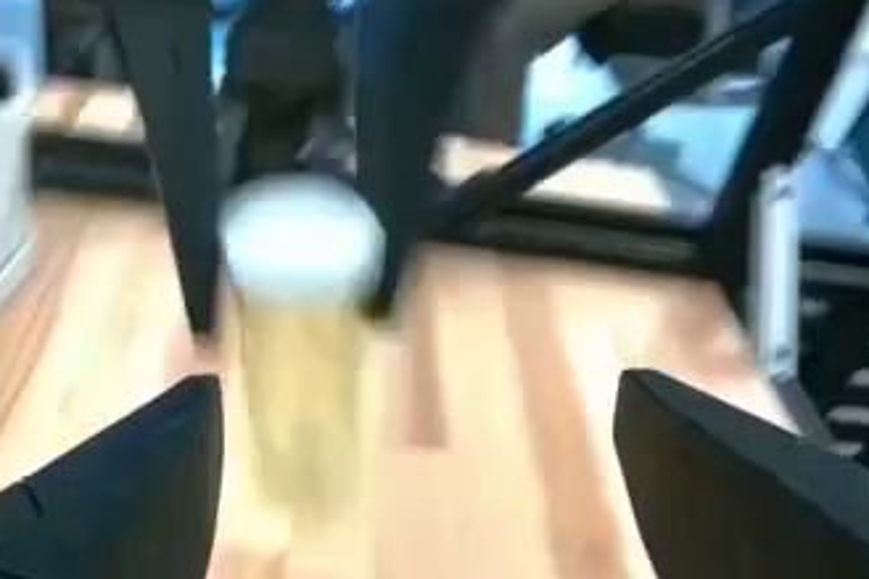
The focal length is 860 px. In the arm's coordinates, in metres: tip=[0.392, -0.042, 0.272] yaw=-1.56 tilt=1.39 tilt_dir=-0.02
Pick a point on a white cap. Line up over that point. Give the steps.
White cap: pixel (299, 241)
Spot straight below the gripper: below the picture
Gap right in the picture ≈ -0.017 m
Gap up in the picture ≈ 0.030 m
Picture right, in the arm's axes = (cos(yaw), sin(yaw)) = (cos(-1.56), sin(-1.56)) = (0.011, -1.000)
Picture up, in the arm's axes = (-sin(yaw), cos(yaw)) = (1.000, 0.011)
Move = gap right * picture right + gap up * picture up = -0.017 * (0.011, -1.000) + 0.030 * (1.000, 0.011) = (0.030, 0.017) m
Goal = tip + move = (0.392, -0.042) + (0.030, 0.017) = (0.422, -0.025) m
Length of the move = sqrt(0.030^2 + 0.017^2) = 0.034 m
Lined up before the move (within 0.02 m)? 0.034 >= 0.02, so no
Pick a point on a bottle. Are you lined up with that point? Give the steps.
Bottle: pixel (307, 382)
Spot straight below the gripper: below the picture
Gap right in the picture ≈ -0.013 m
Gap up in the picture ≈ 0.023 m
Picture right, in the arm's axes = (cos(yaw), sin(yaw)) = (cos(-1.56), sin(-1.56)) = (0.011, -1.000)
Picture up, in the arm's axes = (-sin(yaw), cos(yaw)) = (1.000, 0.011)
Move = gap right * picture right + gap up * picture up = -0.013 * (0.011, -1.000) + 0.023 * (1.000, 0.011) = (0.023, 0.013) m
Goal = tip + move = (0.392, -0.042) + (0.023, 0.013) = (0.415, -0.029) m
Length of the move = sqrt(0.023^2 + 0.013^2) = 0.026 m
Lined up (within 0.02 m)? 0.026 >= 0.02, so no
